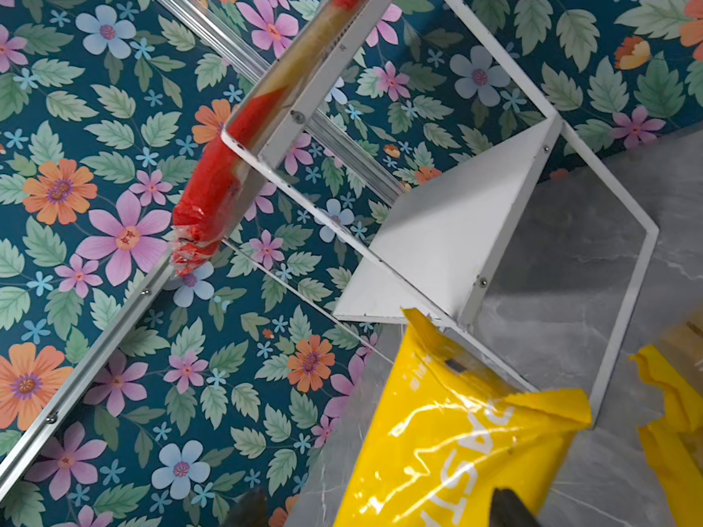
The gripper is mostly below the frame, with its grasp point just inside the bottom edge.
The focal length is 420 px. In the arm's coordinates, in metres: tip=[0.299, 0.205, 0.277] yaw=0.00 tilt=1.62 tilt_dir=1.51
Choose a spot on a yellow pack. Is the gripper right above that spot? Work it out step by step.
Yellow pack: at (461, 436)
Where the gripper would land: below the image
Offset right in the image ~ -0.007 m
Offset up in the image ~ 0.066 m
Image right, in the arm's axes = (cos(yaw), sin(yaw)) = (cos(0.00), sin(0.00)) = (1.000, 0.000)
Image up, in the arm's axes = (-sin(yaw), cos(yaw)) = (0.000, 1.000)
Move = offset right * image right + offset up * image up = -0.007 * (1.000, 0.000) + 0.066 * (0.000, 1.000) = (-0.007, 0.066) m
New position = tip + move = (0.299, 0.205) + (-0.007, 0.066) = (0.292, 0.271) m
Distance to move = sqrt((-0.007)**2 + 0.066**2) = 0.066 m
Lined up (within 0.02 m)? 0.066 >= 0.02, so no
